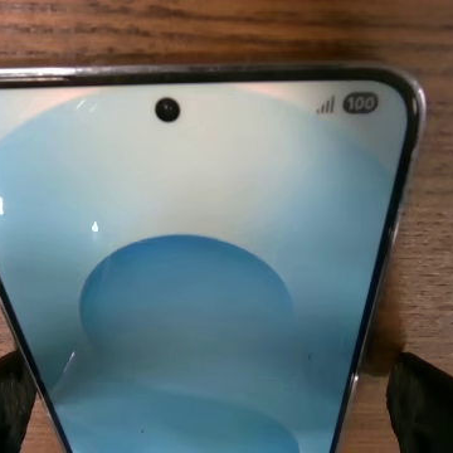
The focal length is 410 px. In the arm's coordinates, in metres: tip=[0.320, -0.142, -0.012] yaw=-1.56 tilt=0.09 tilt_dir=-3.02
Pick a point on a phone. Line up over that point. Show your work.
Phone: at (180, 193)
Spot straight below the gripper: (214, 372)
Gap right in the image ≈ -0.005 m
Gap up in the image ≈ 0.049 m
Image right, in the arm's axes = (cos(yaw), sin(yaw)) = (cos(-1.56), sin(-1.56)) = (0.011, -1.000)
Image up, in the arm's axes = (-sin(yaw), cos(yaw)) = (1.000, 0.011)
Move = gap right × image right + gap up × image up = -0.005 × (0.011, -1.000) + 0.049 × (1.000, 0.011) = (0.049, 0.006) m
New position = tip + move = (0.320, -0.142) + (0.049, 0.006) = (0.369, -0.136) m
Length of the move = √(0.049² + 0.006²) = 0.049 m
Lined up to begin with (within 0.02 m)? 0.049 ≥ 0.02, so no
